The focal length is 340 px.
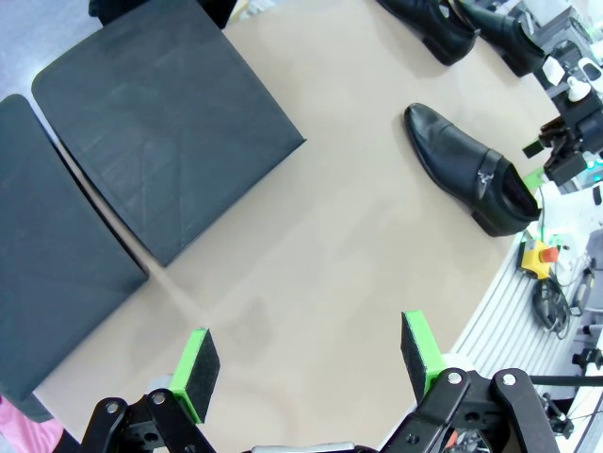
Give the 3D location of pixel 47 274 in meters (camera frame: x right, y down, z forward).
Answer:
(-0.250, 0.041, 0.266)

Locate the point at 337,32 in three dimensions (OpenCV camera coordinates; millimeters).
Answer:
(58, -343, 517)

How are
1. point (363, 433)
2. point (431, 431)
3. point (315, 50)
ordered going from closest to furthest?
point (431, 431) < point (363, 433) < point (315, 50)

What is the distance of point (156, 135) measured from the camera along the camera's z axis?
315 millimetres

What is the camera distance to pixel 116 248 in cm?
29.9

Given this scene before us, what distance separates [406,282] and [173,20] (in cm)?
45.4

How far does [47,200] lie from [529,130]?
0.882 metres

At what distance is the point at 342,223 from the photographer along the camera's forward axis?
0.454 metres

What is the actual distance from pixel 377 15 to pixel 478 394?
66.9 centimetres

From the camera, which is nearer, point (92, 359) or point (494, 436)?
point (494, 436)

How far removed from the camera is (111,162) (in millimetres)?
295

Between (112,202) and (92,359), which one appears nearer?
(112,202)

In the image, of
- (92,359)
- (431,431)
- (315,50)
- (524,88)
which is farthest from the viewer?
(524,88)

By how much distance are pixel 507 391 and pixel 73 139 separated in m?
0.372

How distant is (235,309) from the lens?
39.3 centimetres

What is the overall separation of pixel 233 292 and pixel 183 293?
0.195 feet

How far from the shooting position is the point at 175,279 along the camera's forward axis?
1.239 ft

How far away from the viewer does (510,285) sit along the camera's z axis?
712 millimetres

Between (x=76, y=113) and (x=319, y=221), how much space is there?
0.319 m

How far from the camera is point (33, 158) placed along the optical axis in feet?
0.833

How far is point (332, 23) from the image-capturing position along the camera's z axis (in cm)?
51.8

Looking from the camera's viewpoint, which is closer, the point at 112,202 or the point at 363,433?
the point at 112,202

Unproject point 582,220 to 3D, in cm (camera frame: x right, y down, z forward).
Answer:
(69.9, -3.0, 65.3)
